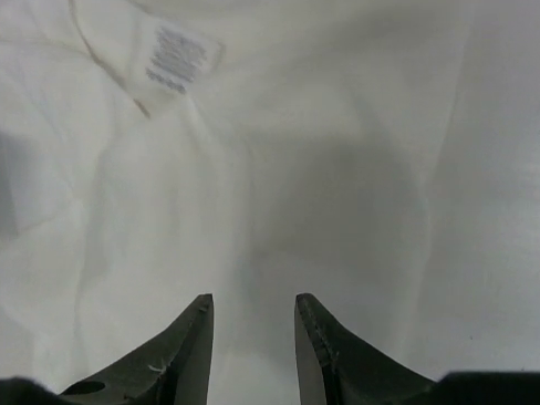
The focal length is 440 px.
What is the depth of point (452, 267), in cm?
16.3
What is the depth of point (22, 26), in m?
0.240
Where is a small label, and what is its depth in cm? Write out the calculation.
Location: (178, 55)
Edges: (163, 87), (188, 30)
Apparent size = sqrt((188 - 163)^2 + (87 - 30)^2) = 62 px
Real size ≈ 2.8 cm
Depth = focal length * real size / apparent size = 440 * 2.8 / 62 = 19.9 cm
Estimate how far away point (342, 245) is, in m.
0.181
